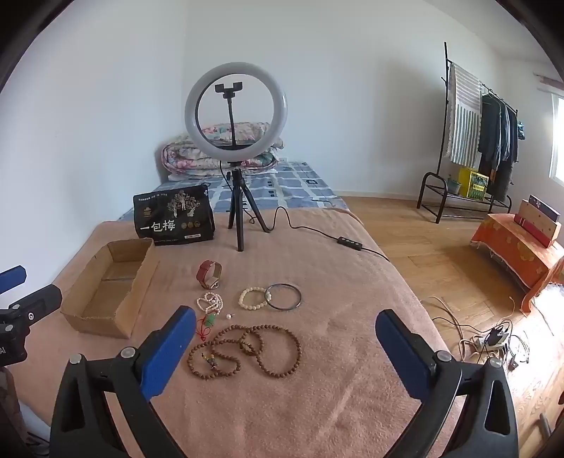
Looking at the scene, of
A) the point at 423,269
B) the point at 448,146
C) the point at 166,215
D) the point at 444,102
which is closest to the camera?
the point at 166,215

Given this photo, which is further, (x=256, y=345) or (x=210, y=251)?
(x=210, y=251)

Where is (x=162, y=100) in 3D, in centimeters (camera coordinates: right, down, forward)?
(-80.1, -94.7, 103.0)

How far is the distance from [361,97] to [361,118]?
197 millimetres

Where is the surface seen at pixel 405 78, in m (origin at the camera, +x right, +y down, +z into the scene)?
(1.132, -1.548, 1.323)

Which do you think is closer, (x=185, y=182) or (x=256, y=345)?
(x=256, y=345)

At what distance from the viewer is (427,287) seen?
2.904 feet

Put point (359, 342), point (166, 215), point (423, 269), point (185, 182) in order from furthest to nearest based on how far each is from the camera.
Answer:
point (185, 182), point (423, 269), point (166, 215), point (359, 342)

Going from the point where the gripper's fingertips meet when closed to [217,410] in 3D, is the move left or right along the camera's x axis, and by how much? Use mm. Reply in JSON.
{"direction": "left", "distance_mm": 90}

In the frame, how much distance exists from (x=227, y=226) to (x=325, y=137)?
138.5 centimetres

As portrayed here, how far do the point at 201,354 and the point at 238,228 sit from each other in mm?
339

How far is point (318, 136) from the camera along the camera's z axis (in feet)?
5.34

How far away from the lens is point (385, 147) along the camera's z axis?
5.560ft

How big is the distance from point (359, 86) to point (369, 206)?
3.539 ft

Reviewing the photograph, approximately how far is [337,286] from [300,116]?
157.0 centimetres

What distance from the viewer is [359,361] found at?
11.19 inches

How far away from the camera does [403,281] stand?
0.46 metres

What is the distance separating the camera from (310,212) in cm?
74.7

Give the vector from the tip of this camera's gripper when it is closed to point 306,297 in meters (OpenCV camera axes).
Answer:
(0.044, 0.066, 0.281)

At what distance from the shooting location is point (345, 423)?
204 mm

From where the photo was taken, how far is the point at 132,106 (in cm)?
72.8

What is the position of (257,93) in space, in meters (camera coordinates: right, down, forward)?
(-0.206, -1.186, 1.392)

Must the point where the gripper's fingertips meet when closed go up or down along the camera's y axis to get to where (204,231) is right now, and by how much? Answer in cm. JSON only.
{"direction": "up", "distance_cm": 7.1}

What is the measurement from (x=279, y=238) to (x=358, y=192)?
5.157 feet

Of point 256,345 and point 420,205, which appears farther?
point 420,205

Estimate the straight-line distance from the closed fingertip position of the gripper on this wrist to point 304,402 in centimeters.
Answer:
20.6

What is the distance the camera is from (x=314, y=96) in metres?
1.45
